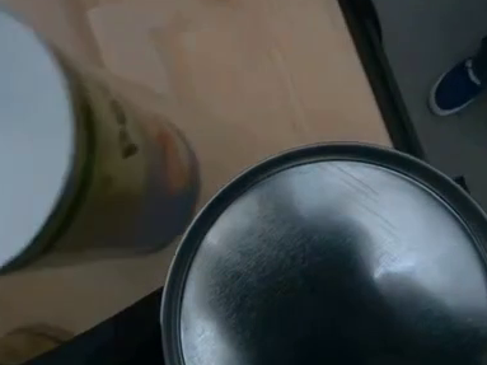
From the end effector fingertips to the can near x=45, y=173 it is 76 millimetres.
